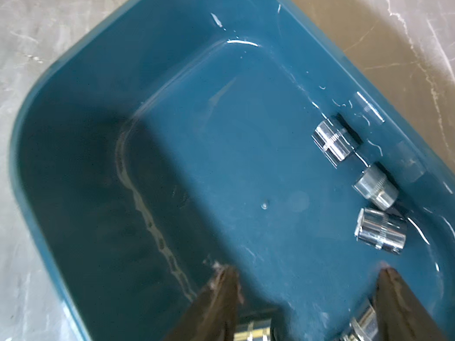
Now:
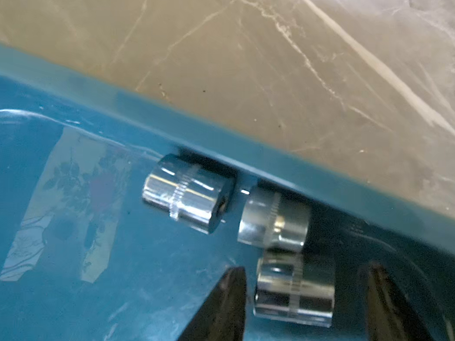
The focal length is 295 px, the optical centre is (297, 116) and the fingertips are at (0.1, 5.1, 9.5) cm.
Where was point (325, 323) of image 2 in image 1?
[396, 250]
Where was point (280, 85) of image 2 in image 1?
[418, 123]
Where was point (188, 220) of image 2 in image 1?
[329, 154]
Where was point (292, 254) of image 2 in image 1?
[381, 211]
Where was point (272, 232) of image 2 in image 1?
[375, 193]
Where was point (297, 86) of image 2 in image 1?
[427, 129]
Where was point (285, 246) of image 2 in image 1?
[378, 204]
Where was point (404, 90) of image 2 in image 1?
out of view
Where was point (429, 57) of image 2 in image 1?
out of view
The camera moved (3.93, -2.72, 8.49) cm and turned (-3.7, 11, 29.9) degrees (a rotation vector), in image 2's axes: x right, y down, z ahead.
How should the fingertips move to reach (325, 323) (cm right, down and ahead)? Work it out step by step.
In image 1: (396, 250)
Lens distortion: small
Corrected for the turn = (396, 250) rotated by (3.7, -11, -29.9) degrees = (381, 174)
Disparity in y = 174 − 323 = -149 px
Pixels from centre = 174 − 116 = 58 px
Depth = (focal length × move down − pixels from centre × move ahead) ÷ disparity = (295 × (-2.72) − 58 × 8.49) ÷ (-149) = (-802.4 − 492.42) ÷ (-149) = -1294.82 ÷ (-149) = 8.7 cm
Right of the camera ≈ 0.8 cm
Down from the camera ≈ 5.7 cm
From the fingertips = (right, down, depth) − fingertips = (0.8, 5.7, 8.7) − (0.1, 5.1, 9.5) = (0.7, 0.6, -0.8) cm
Between the fingers? yes
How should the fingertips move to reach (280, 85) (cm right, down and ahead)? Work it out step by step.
In image 1: (418, 123)
Lens distortion: small
Corrected for the turn = (418, 123) rotated by (3.7, -11, -29.9) degrees = (342, 61)
Disparity in x = 342 − 280 = 62 px
Pixels from centre = 342 − 297 = 45 px
Depth = (focal length × move right − pixels from centre × move ahead) ÷ disparity = (295 × 3.93 − 45 × 8.49) ÷ 62 = (1159.35 − 382.05) ÷ 62 = 777.3 ÷ 62 = 12.5 cm
Right of the camera = (x − centre x) × depth ÷ focal length = (280 − 297) × 12.5 ÷ 295 = -0.7 cm
Down from the camera = (y − centre y) × depth ÷ focal length = (85 − 116) × 12.5 ÷ 295 = -1.3 cm
From the fingertips = (right, down, depth) − fingertips = (-0.7, -1.3, 12.5) − (0.1, 5.1, 9.5) = (-0.8, -6.4, 3.0) cm
Between the fingers? no
